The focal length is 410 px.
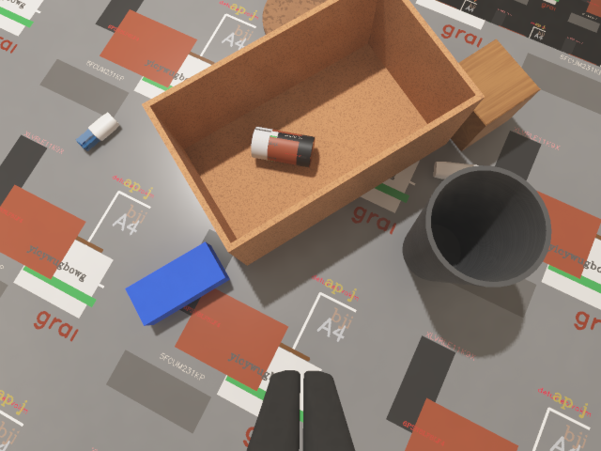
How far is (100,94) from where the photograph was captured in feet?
1.242

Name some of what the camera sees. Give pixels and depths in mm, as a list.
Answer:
- plug [98,132]: 358 mm
- bin [324,93]: 370 mm
- cup [480,230]: 304 mm
- cube [497,89]: 313 mm
- block [177,284]: 321 mm
- battery [283,147]: 334 mm

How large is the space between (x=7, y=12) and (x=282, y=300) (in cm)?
38.4

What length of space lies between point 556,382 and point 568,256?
0.334ft

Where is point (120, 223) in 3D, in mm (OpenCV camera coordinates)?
(-155, -2, 353)

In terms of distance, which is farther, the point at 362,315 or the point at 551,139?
the point at 551,139

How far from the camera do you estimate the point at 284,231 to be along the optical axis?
30.4 centimetres

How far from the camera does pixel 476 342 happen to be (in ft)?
1.074

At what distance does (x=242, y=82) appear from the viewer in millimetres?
322

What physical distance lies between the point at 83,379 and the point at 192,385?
0.089 metres

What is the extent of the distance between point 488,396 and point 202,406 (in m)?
0.224

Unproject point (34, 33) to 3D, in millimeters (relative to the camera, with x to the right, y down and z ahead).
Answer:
(-255, -184, 393)

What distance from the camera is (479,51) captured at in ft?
1.050

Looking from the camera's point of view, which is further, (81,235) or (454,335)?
(81,235)

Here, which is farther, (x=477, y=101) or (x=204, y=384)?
(x=204, y=384)

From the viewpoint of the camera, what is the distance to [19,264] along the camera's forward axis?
0.348 meters

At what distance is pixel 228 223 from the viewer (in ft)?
1.143

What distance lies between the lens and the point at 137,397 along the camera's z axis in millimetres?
325
